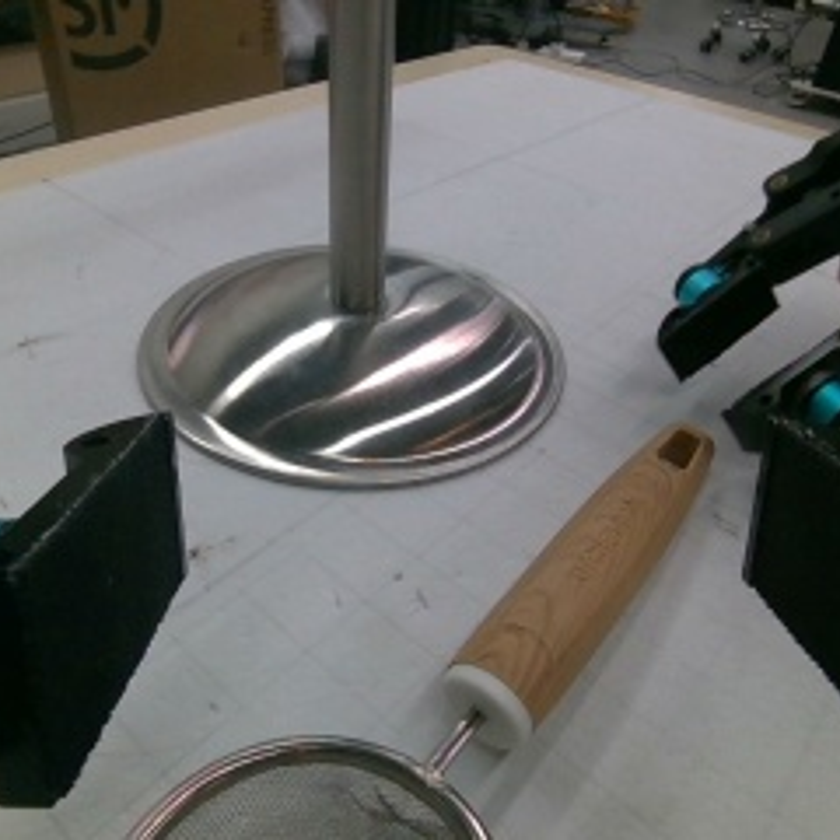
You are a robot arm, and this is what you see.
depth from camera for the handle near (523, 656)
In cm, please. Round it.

16 cm

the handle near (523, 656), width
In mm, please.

21 mm

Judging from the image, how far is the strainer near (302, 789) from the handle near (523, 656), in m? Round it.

0.05 m

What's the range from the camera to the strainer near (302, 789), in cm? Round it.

15 cm

